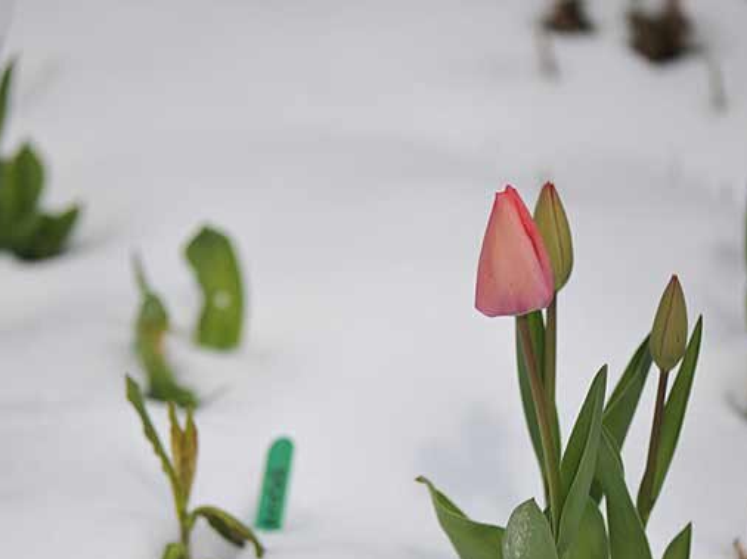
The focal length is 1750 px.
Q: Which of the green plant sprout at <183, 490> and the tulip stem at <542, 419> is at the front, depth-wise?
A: the tulip stem
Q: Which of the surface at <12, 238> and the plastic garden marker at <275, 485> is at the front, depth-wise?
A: the plastic garden marker at <275, 485>
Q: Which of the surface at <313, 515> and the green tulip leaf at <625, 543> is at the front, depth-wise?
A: the green tulip leaf at <625, 543>
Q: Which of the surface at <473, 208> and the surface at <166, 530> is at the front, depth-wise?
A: the surface at <166, 530>
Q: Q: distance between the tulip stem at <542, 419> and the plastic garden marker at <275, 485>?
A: 192 mm
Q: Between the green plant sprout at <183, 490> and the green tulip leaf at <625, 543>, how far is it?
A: 210 mm
